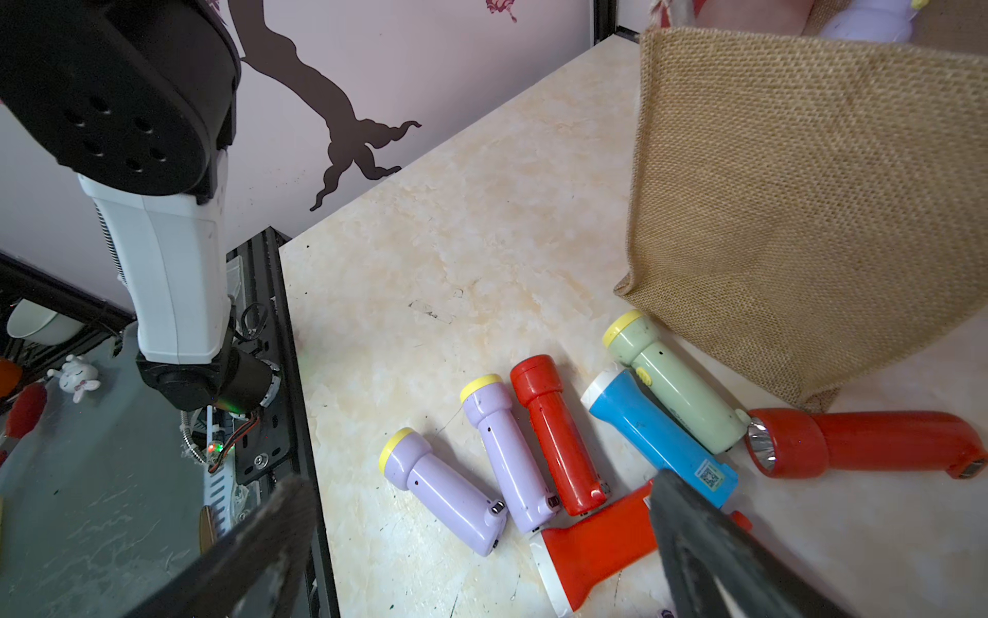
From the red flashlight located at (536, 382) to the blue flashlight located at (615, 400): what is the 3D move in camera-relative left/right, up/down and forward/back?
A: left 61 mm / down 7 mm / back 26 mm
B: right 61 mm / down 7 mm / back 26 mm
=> B
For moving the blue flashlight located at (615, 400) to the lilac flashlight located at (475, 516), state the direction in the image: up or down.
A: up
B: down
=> B
